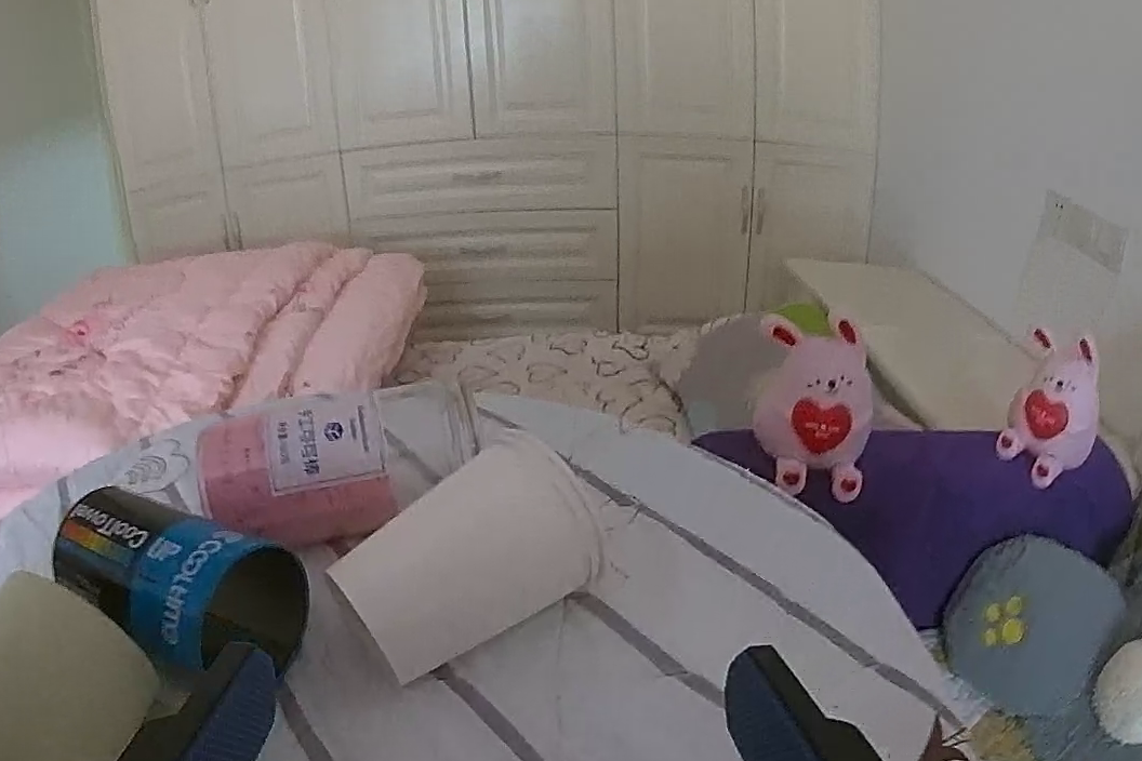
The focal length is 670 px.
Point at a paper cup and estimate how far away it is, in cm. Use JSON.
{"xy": [506, 535], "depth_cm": 24.0}
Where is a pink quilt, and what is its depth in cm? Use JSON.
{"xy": [140, 349], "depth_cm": 100.8}
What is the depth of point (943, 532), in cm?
54.9
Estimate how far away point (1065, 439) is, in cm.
50.8
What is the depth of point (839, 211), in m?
1.659
